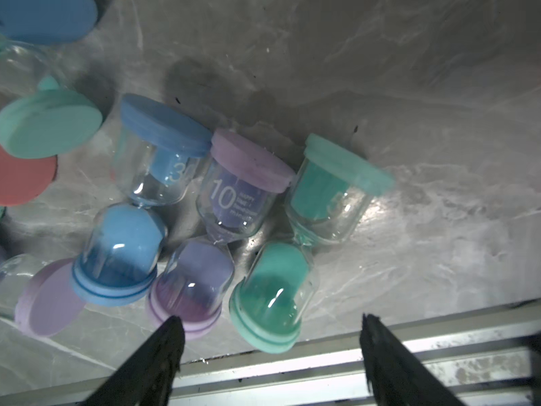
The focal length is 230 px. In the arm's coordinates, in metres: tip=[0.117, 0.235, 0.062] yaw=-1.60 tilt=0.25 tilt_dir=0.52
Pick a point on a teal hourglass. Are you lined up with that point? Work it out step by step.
Teal hourglass: at (276, 281)
Going straight down, the gripper lands at: (278, 286)
Error right in the picture ≈ -0.001 m
Error up in the picture ≈ 0.002 m
Picture right, in the arm's axes = (cos(yaw), sin(yaw)) = (cos(-1.60), sin(-1.60)) = (-0.029, -1.000)
Picture up, in the arm's axes = (-sin(yaw), cos(yaw)) = (1.000, -0.029)
Move = error right × picture right + error up × picture up = -0.001 × (-0.029, -1.000) + 0.002 × (1.000, -0.029) = (0.002, 0.001) m
Goal = tip + move = (0.117, 0.235) + (0.002, 0.001) = (0.119, 0.236) m
Distance to move = √(0.002² + 0.001²) = 0.002 m
Lined up (within 0.02 m)? 0.002 < 0.02, so yes
